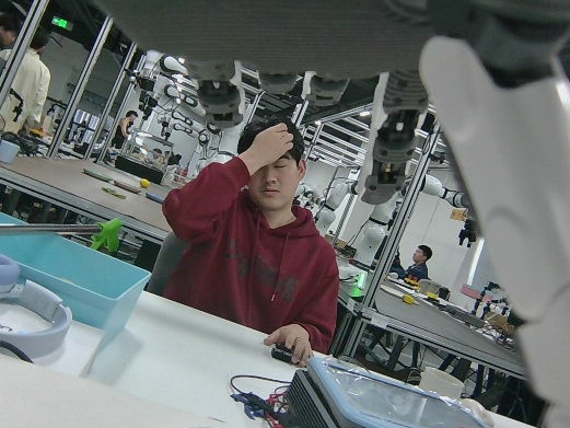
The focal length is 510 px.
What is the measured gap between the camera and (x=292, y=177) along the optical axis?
1346mm

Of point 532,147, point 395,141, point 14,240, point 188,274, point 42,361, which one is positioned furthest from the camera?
point 188,274

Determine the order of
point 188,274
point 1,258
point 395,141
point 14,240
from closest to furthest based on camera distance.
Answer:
1. point 395,141
2. point 1,258
3. point 14,240
4. point 188,274

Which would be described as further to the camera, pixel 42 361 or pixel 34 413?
pixel 42 361

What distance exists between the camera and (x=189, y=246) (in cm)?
138.4

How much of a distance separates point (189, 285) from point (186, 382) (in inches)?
21.21

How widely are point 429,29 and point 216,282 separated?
1.25 m

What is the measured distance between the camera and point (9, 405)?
0.40 metres

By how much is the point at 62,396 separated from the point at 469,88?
0.46m

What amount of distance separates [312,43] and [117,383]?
70.4cm

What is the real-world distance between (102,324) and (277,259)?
0.70m

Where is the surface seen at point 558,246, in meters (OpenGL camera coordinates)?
(0.044, -0.005, -0.082)

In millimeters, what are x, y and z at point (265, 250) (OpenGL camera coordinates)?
(-52, -95, -1346)

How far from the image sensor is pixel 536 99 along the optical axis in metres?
0.08

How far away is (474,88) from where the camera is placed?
0.09 metres

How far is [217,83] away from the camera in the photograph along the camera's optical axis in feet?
0.54

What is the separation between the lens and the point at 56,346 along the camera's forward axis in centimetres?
56.4

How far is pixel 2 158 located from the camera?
2.23m

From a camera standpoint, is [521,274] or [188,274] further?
[188,274]

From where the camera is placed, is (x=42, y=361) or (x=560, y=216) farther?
(x=42, y=361)

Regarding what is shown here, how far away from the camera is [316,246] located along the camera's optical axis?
1.41m

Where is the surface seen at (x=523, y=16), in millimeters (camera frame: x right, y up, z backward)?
(35, 29, -74)

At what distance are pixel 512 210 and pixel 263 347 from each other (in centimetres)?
108.3
